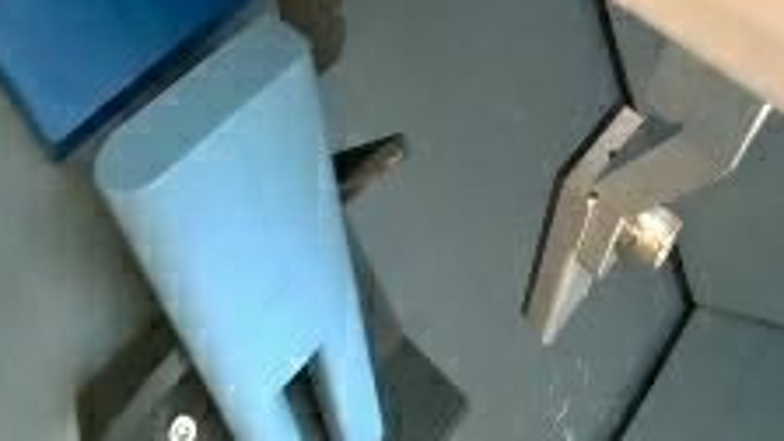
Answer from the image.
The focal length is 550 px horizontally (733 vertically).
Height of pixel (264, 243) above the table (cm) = 9.3
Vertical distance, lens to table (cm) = 23.0
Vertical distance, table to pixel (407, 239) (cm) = 0.0
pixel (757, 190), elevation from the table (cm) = 5.1
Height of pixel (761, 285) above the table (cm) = 4.3
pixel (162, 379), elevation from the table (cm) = 6.2
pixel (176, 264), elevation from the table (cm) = 9.8
